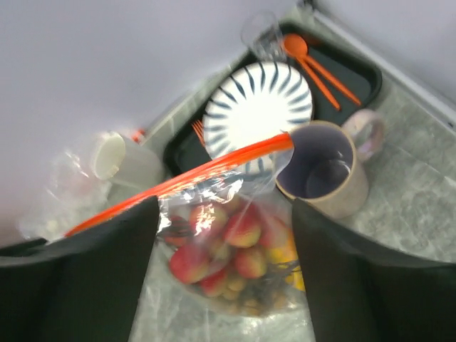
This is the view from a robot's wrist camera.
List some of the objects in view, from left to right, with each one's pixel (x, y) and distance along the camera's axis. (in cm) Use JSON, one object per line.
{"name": "crumpled clear plastic bag", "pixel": [72, 194], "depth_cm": 63.9}
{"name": "white cup", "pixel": [116, 158], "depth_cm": 51.5}
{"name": "black tray", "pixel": [184, 152], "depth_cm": 54.7}
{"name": "white plate", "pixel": [260, 101], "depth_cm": 48.1}
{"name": "clear drinking glass", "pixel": [261, 33], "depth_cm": 49.6}
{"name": "orange spoon", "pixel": [293, 44], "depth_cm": 46.9}
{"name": "beige mug", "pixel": [325, 169], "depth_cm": 38.1}

